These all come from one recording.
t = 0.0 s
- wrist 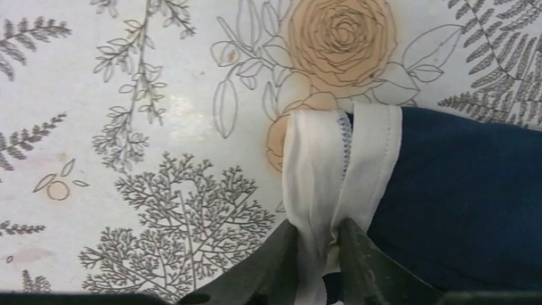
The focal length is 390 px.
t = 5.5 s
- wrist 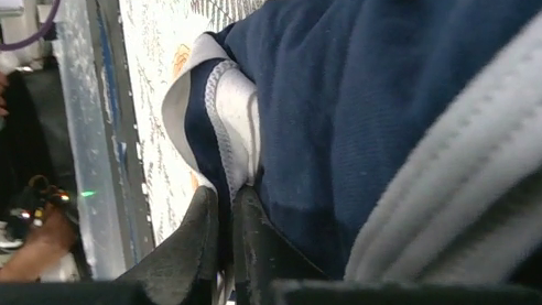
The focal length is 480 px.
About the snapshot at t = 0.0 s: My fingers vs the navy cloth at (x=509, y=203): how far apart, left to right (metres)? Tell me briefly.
Something like 0.075 metres right.
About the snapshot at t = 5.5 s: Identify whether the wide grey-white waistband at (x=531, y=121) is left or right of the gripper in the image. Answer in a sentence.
That's right.
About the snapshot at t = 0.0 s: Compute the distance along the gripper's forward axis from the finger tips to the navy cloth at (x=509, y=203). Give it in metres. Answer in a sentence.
The navy cloth at (x=509, y=203) is 0.008 metres ahead.
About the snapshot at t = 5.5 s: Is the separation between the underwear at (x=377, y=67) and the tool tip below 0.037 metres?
No.
